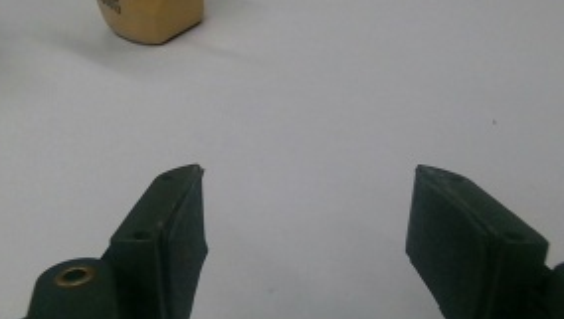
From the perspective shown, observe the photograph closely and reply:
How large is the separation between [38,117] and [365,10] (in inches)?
9.27

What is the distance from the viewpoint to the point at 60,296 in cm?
6.4

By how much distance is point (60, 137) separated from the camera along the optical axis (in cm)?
24.6

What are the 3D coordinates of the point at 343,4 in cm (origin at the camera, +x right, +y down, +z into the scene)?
(4.6, -11.7, 33.4)

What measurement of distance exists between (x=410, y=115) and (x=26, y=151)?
213 mm

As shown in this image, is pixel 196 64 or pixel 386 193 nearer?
pixel 386 193

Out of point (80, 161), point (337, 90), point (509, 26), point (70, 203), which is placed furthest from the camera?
point (509, 26)

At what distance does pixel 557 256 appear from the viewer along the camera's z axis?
0.156 m

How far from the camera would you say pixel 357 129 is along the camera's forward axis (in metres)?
0.222

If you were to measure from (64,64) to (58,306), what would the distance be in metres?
0.296

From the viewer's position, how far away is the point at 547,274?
0.072 metres

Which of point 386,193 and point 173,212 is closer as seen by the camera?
point 173,212

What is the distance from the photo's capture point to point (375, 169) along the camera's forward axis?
0.200 meters

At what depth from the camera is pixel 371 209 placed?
0.600ft

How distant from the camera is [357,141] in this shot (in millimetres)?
216

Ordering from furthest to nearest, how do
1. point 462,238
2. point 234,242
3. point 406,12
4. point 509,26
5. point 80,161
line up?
point 406,12 → point 509,26 → point 80,161 → point 234,242 → point 462,238

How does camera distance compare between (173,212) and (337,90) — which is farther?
(337,90)

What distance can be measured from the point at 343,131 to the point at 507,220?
14.9 centimetres

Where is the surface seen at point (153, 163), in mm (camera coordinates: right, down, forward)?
(-67, 2, 221)

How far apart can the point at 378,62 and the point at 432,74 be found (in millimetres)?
33

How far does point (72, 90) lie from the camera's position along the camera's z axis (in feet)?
0.938

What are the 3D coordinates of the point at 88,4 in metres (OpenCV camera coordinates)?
(-0.178, -0.141, 0.395)

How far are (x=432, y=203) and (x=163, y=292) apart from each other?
5.7 centimetres
